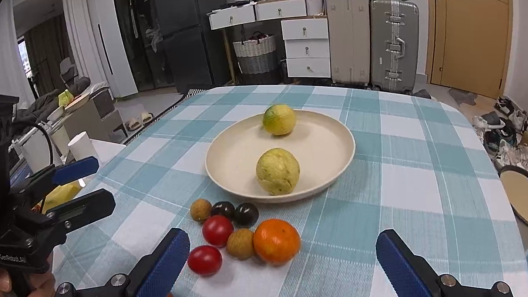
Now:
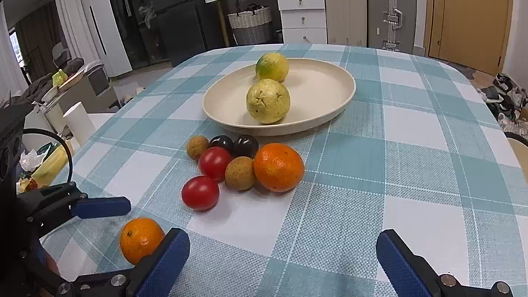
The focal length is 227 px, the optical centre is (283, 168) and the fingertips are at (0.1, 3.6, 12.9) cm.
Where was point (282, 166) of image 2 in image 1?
[279, 245]
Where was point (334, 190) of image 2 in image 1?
[328, 261]
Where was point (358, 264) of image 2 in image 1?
out of view
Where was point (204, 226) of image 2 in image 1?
[209, 289]
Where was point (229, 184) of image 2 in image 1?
[231, 253]
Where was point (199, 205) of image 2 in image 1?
[204, 271]
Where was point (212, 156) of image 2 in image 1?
[214, 225]
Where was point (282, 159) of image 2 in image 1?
[280, 238]
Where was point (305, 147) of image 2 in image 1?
[303, 214]
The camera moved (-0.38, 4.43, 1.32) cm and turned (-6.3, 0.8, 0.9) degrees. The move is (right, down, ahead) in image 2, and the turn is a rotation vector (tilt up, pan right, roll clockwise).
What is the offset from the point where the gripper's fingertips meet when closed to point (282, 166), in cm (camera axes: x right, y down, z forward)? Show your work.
Same point in image 1: (279, 245)
Lens distortion: small
Without the rotation = (279, 245) rotated by (6.3, -0.8, -0.9) degrees = (277, 218)
Disparity in y = 218 − 166 = 52 px
Pixels from centre = 218 − 168 = 50 px
Depth = (focal length × move down − pixels from centre × move ahead) / disparity = (227 × 4.43 − 50 × 1.32) / 52 = (1005.61 − 66) / 52 = 939.61 / 52 = 18.1 cm
Right of the camera = (x − centre x) × depth / focal length = (282 − 283) × 18.1 / 227 = -0.1 cm
Down from the camera = (y − centre y) × depth / focal length = (166 − 168) × 18.1 / 227 = -0.2 cm
From the fingertips = (right, down, depth) − fingertips = (-0.1, -0.2, 18.1) − (0.1, 3.6, 12.9) = (-0.2, -3.8, 5.2) cm
Between the fingers? no
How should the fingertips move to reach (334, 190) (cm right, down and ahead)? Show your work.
Same point in image 1: (328, 261)
Lens distortion: too large to triangulate
Estimated depth ≈ 19.0 cm
Right of the camera = (x − centre x) × depth / focal length = (334 − 283) × 19.0 / 227 = 4.3 cm
Down from the camera = (y − centre y) × depth / focal length = (190 − 168) × 19.0 / 227 = 1.8 cm
From the fingertips = (right, down, depth) − fingertips = (4.3, 1.8, 19.0) − (0.1, 3.6, 12.9) = (4.2, -1.8, 6.1) cm
Between the fingers? no
